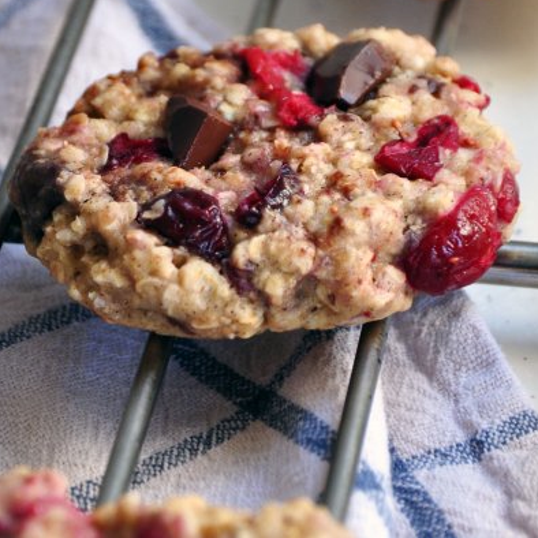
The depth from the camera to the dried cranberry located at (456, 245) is 25 cm.
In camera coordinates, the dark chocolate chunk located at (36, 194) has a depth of 26 cm.
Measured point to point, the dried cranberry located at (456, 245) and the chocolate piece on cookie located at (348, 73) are 3 cm apart.
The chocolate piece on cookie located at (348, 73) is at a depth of 27 cm.
